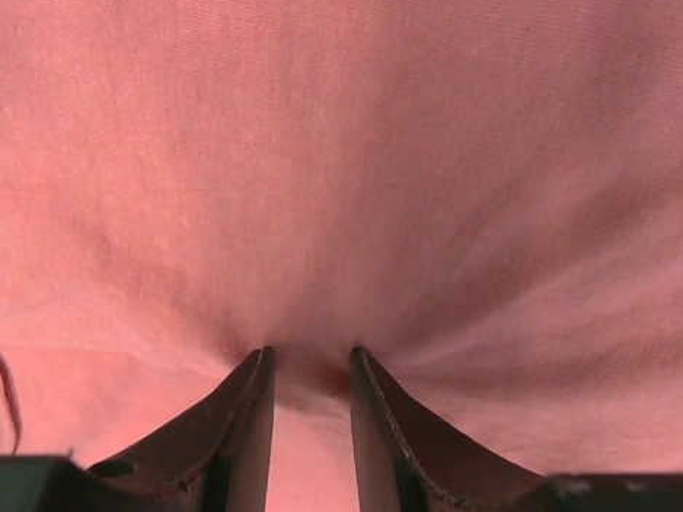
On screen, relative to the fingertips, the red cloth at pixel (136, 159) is higher.
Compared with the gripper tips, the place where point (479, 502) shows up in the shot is lower.
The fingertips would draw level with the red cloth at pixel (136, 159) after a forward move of 0.9 inches.
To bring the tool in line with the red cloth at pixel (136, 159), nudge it left.
